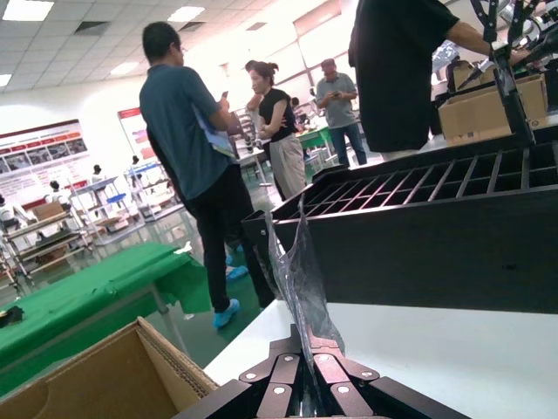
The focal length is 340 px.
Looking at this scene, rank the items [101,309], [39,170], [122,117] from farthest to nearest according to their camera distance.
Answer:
[122,117] > [39,170] > [101,309]

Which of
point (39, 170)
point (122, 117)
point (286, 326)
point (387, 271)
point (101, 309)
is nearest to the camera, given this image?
point (387, 271)

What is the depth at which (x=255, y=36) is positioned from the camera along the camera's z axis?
300.01 inches

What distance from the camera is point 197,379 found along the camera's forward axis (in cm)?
23.3

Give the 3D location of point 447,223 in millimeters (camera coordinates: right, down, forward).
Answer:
(207, 19, 414)

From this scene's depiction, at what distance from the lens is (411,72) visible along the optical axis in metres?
1.391

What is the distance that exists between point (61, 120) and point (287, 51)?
16.351ft

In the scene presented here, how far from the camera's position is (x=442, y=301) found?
460 millimetres

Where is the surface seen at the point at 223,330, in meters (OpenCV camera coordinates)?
(-0.318, 0.722, 2.017)

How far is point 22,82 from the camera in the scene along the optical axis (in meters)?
6.628

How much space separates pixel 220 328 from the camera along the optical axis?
2.041 meters

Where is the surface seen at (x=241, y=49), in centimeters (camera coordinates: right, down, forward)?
(-80.1, -357.8, 769.3)

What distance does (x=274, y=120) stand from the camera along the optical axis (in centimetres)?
261.2

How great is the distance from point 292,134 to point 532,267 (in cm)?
237.8

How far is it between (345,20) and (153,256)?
768.1 centimetres

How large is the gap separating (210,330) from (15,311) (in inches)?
44.00

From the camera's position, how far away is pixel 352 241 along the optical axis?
0.500 m

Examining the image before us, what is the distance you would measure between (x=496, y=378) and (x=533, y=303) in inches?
4.43

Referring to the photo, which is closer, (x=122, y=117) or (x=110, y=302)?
(x=110, y=302)

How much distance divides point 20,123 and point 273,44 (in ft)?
17.628

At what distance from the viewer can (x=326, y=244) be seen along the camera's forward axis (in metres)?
0.530

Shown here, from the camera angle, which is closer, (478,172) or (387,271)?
(387,271)

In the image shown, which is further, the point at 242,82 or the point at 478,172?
the point at 242,82
